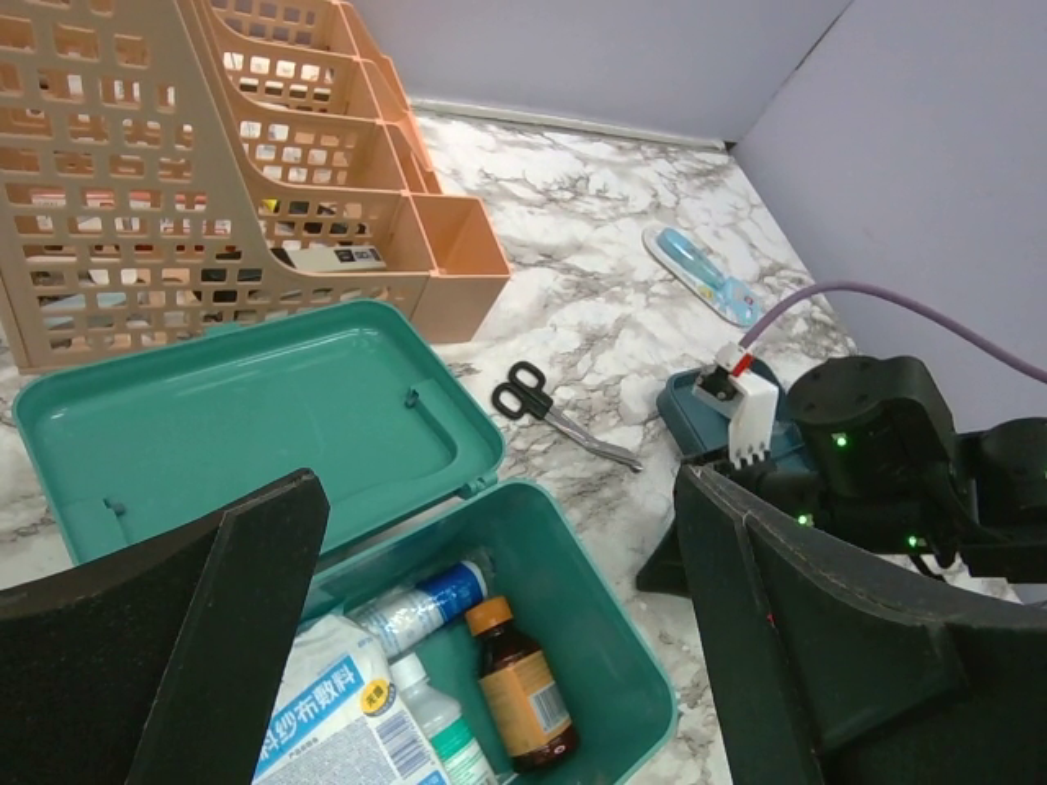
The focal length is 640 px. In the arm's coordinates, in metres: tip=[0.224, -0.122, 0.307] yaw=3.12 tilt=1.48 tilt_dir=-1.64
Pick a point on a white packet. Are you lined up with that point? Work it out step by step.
White packet: at (336, 722)
Going straight down, the gripper lands at: (328, 669)
Error right in the picture ≈ 0.008 m
Error up in the picture ≈ -0.024 m
Picture right, in the arm's axes = (cos(yaw), sin(yaw)) = (cos(3.12), sin(3.12)) = (-1.000, 0.022)
Picture up, in the arm's axes = (-sin(yaw), cos(yaw)) = (-0.022, -1.000)
Move = error right × picture right + error up × picture up = 0.008 × (-1.000, 0.022) + (-0.024) × (-0.022, -1.000) = (-0.007, 0.024) m
Goal = tip + move = (0.224, -0.122) + (-0.007, 0.024) = (0.217, -0.098) m
Length of the move = √((-0.007)² + 0.024²) = 0.025 m
Lined up (within 0.02 m)? 0.025 ≥ 0.02, so no
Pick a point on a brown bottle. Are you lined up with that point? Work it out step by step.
Brown bottle: at (521, 689)
Going straight down, the gripper lands at: (328, 669)
Error right in the picture ≈ 0.117 m
Error up in the picture ≈ 0.003 m
Picture right, in the arm's axes = (cos(yaw), sin(yaw)) = (cos(3.12), sin(3.12)) = (-1.000, 0.022)
Picture up, in the arm's axes = (-sin(yaw), cos(yaw)) = (-0.022, -1.000)
Move = error right × picture right + error up × picture up = 0.117 × (-1.000, 0.022) + 0.003 × (-0.022, -1.000) = (-0.117, 0.000) m
Goal = tip + move = (0.224, -0.122) + (-0.117, 0.000) = (0.107, -0.122) m
Length of the move = √((-0.117)² + 0.000²) = 0.117 m
Lined up (within 0.02 m)? 0.117 ≥ 0.02, so no
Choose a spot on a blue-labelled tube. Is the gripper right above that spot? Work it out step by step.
Blue-labelled tube: at (417, 602)
Going straight down, the gripper lands at: (328, 669)
Error right in the picture ≈ 0.053 m
Error up in the picture ≈ 0.050 m
Picture right, in the arm's axes = (cos(yaw), sin(yaw)) = (cos(3.12), sin(3.12)) = (-1.000, 0.022)
Picture up, in the arm's axes = (-sin(yaw), cos(yaw)) = (-0.022, -1.000)
Move = error right × picture right + error up × picture up = 0.053 × (-1.000, 0.022) + 0.050 × (-0.022, -1.000) = (-0.054, -0.049) m
Goal = tip + move = (0.224, -0.122) + (-0.054, -0.049) = (0.170, -0.171) m
Length of the move = √((-0.054)² + (-0.049)²) = 0.073 m
Lined up (within 0.02 m)? 0.073 ≥ 0.02, so no
